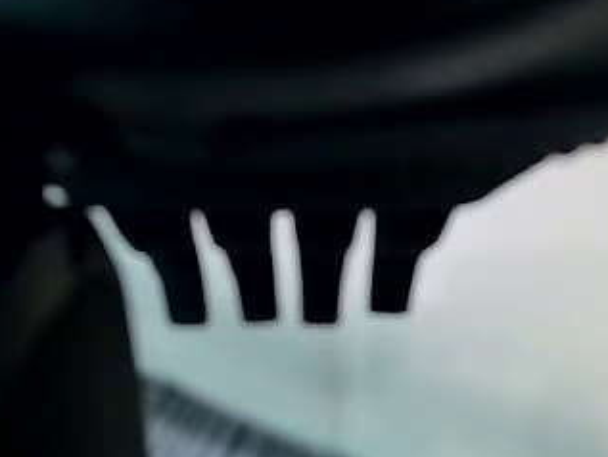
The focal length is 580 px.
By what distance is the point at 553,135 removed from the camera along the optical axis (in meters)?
0.069

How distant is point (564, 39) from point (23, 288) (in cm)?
6.0

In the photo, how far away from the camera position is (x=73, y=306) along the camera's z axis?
2.64 inches

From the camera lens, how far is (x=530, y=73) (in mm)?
63

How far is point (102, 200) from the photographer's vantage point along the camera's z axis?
2.62 inches

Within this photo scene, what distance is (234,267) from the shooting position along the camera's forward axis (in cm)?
10.5

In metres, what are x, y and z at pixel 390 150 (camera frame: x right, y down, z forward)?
(0.010, -0.008, 0.068)

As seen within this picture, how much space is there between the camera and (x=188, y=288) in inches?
4.16

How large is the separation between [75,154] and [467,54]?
4.0 centimetres

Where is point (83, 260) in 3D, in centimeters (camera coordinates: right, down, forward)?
(-2.6, 0.4, 6.9)

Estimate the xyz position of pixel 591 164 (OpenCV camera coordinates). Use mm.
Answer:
(117, -25, 242)

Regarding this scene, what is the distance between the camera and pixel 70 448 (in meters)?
0.065

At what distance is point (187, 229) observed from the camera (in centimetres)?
8.6

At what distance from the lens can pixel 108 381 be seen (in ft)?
0.236

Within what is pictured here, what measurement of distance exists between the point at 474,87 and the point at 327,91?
0.016 meters

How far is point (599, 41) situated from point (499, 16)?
13mm

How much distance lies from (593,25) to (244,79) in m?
0.035
